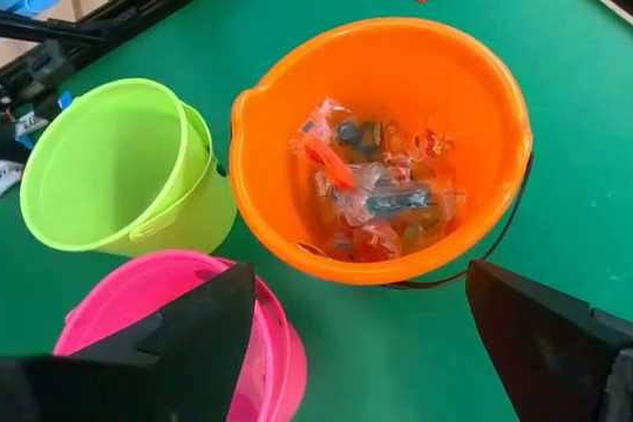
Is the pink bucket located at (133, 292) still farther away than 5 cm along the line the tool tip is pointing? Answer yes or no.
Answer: yes
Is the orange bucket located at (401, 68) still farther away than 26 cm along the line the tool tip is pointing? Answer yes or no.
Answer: no
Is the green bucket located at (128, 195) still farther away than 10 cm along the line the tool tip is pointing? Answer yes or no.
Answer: yes
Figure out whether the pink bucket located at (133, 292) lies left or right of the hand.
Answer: The answer is left.
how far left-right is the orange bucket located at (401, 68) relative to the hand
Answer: I'd say 36 mm right.
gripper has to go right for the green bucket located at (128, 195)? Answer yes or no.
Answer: no
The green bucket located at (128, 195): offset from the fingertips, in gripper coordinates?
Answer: Move 211 mm left, 59 mm down and 259 mm forward.
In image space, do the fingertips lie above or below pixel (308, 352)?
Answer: In the frame, the fingertips are above pixel (308, 352).
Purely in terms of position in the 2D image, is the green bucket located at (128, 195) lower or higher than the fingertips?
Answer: The green bucket located at (128, 195) is higher in the 2D image.
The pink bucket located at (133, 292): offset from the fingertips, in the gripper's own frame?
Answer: Measured from the fingertips in the gripper's own frame, the pink bucket located at (133, 292) lies 145 mm left, 84 mm down and 125 mm forward.
